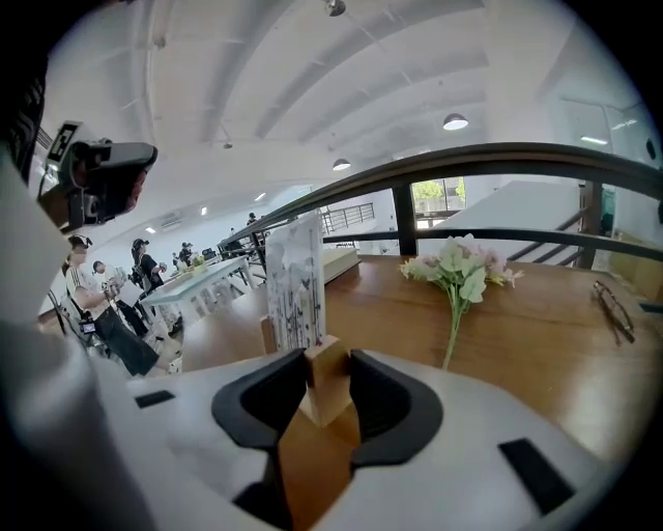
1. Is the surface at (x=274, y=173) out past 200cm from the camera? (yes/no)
Yes.
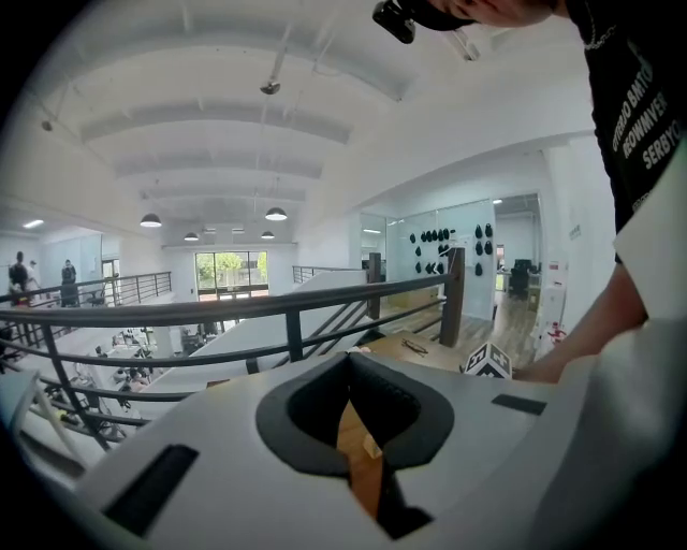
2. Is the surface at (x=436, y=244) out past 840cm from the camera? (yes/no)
No.
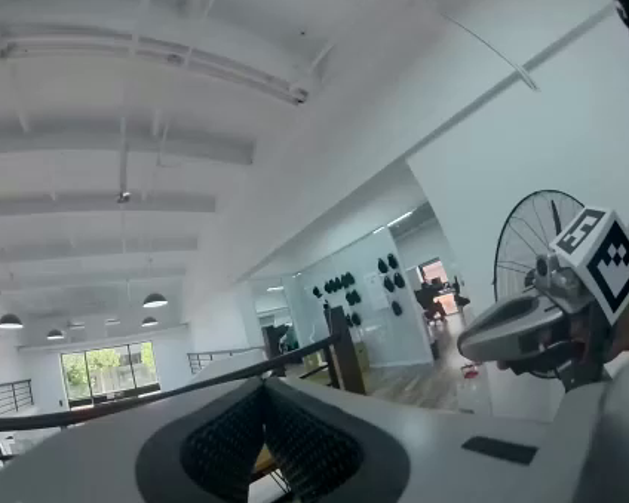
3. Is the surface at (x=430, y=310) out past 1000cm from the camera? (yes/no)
No.
